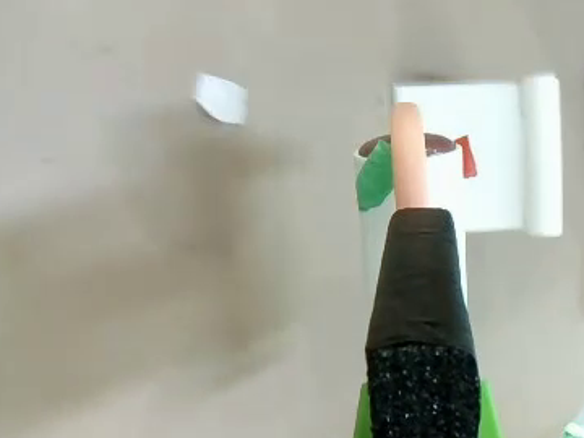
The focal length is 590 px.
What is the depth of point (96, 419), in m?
0.239
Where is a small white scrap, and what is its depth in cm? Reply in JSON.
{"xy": [219, 98], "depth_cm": 28.5}
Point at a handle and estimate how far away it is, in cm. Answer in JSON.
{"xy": [409, 146], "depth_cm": 19.1}
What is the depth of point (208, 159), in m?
0.283
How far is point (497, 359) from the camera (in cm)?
54.7
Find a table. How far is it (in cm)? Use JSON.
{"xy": [72, 203], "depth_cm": 22.7}
